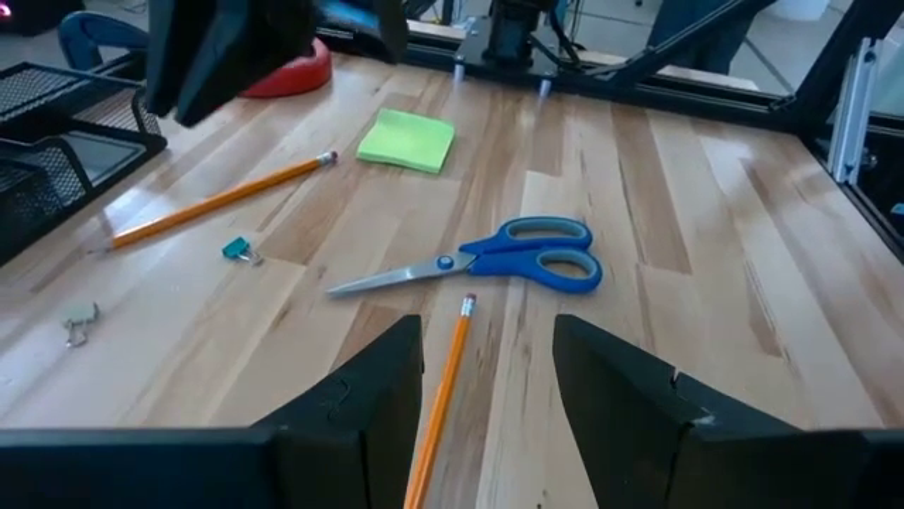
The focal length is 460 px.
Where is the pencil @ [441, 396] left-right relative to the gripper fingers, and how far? 0.7 inches to the left.
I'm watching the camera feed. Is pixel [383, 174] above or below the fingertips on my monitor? Pixel [383, 174] appears above the fingertips in the picture.
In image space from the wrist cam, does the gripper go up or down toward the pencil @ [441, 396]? Down, in the image.
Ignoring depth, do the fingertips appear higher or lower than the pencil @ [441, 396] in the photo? The fingertips are higher in the photo.
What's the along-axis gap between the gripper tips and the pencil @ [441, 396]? I'd say 4.1 inches.
